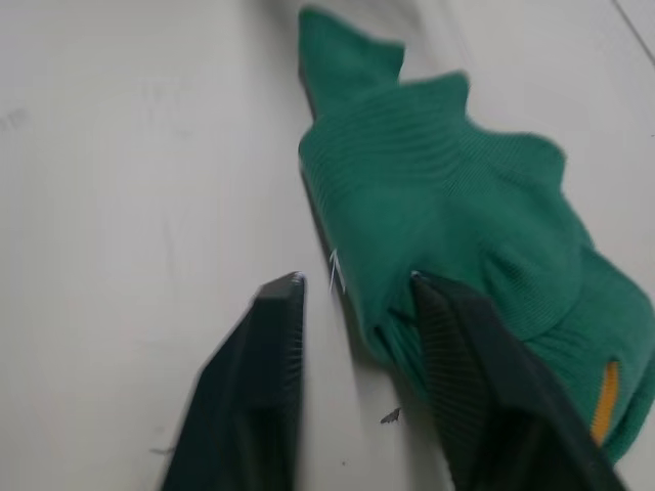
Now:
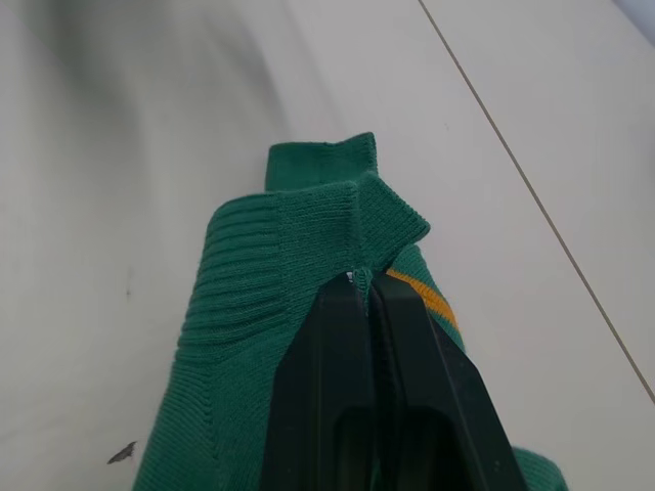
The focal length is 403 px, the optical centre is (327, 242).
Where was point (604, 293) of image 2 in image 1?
out of view
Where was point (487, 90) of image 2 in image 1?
out of view
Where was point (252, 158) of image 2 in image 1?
hidden
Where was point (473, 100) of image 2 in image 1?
out of view
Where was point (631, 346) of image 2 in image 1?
out of view
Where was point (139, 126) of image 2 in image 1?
hidden
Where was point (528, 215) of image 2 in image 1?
out of view
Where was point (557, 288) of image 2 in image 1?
out of view
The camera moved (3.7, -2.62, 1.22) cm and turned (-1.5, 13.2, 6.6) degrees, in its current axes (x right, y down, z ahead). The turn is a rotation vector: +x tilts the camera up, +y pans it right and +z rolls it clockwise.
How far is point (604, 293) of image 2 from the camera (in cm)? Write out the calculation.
Match in image 1: out of view, so can't triangulate
Depth ≈ 22.2 cm
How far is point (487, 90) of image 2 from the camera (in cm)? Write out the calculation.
Match in image 1: out of view, so can't triangulate
Depth ≈ 27.9 cm
